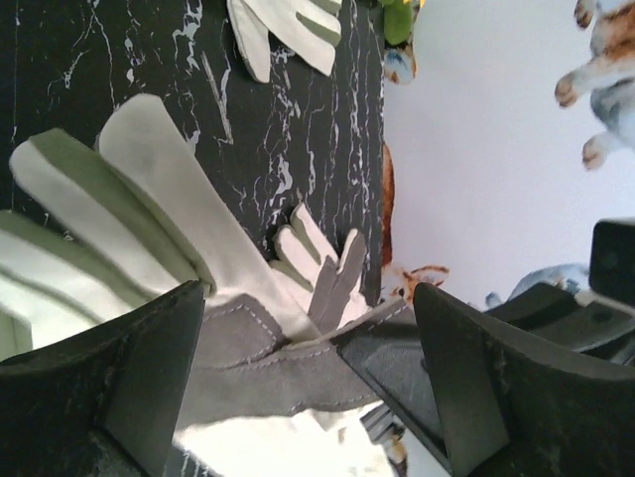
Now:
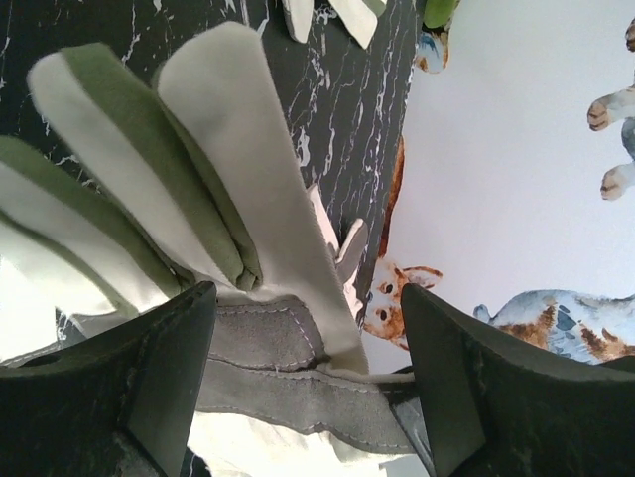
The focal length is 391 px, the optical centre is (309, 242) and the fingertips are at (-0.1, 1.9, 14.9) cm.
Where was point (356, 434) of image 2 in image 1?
[328, 399]
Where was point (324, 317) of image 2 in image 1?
[275, 305]
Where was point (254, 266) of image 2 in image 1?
[207, 276]
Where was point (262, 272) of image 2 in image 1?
[214, 279]
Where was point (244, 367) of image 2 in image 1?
[225, 368]
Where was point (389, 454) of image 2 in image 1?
[359, 407]
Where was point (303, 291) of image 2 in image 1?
[251, 287]
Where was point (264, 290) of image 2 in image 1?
[220, 294]
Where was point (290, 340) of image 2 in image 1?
[252, 331]
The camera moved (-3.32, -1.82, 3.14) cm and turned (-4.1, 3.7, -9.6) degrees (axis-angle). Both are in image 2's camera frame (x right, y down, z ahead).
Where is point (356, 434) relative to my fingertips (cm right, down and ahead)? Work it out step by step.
Same point in image 1: (328, 399)
Lens distortion: small
With the camera's turn undone = (328, 399) rotated by (4.1, -3.7, 9.6) degrees = (279, 366)
Parallax in x = 279 - 356 = -77 px
Pixels from centre = 279 - 309 = -30 px
Depth = (focal length × move right - pixels from centre × move ahead) / parallax = (391 × (-3.32) - (-30) × 3.14) / (-77) = (-1298.12 - (-94.2)) / (-77) = -1203.92 / (-77) = 15.6 cm
Right of the camera = (x - centre x) × depth / focal length = (356 - 309) × 15.6 / 391 = 1.9 cm
Down from the camera = (y - centre y) × depth / focal length = (434 - 242) × 15.6 / 391 = 7.7 cm
From the fingertips = (right, down, depth) - fingertips = (1.9, 7.7, 15.6) - (-0.1, 1.9, 14.9) = (2.0, 5.8, 0.7) cm
If I closed now, would that point be between the fingertips? no
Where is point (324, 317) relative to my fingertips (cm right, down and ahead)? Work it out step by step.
Same point in image 1: (275, 305)
Lens distortion: small
With the camera's turn undone = (275, 305) rotated by (4.1, -3.7, 9.6) degrees = (242, 268)
Parallax in x = 242 - 324 = -82 px
Pixels from centre = 242 - 309 = -67 px
Depth = (focal length × move right - pixels from centre × move ahead) / parallax = (391 × (-3.32) - (-67) × 3.14) / (-82) = (-1298.12 - (-210.38)) / (-82) = -1087.74 / (-82) = 13.3 cm
Right of the camera = (x - centre x) × depth / focal length = (324 - 309) × 13.3 / 391 = 0.5 cm
Down from the camera = (y - centre y) × depth / focal length = (317 - 242) × 13.3 / 391 = 2.6 cm
From the fingertips = (right, down, depth) - fingertips = (0.5, 2.6, 13.3) - (-0.1, 1.9, 14.9) = (0.6, 0.7, -1.6) cm
If I closed now, would that point be between the fingertips? yes
